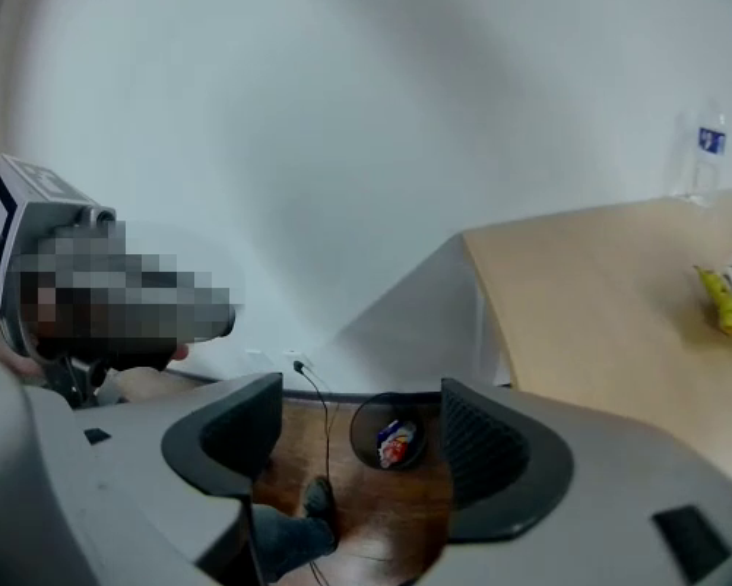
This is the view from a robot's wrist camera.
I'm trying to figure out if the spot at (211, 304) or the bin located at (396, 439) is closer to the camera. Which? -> the spot at (211, 304)
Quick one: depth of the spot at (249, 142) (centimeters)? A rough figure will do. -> 31 centimeters
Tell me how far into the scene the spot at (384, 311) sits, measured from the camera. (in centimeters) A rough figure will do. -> 53 centimeters
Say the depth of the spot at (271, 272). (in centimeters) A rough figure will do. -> 50 centimeters
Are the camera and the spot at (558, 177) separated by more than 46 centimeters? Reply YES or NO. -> NO
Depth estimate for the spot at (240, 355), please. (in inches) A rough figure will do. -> 34 inches
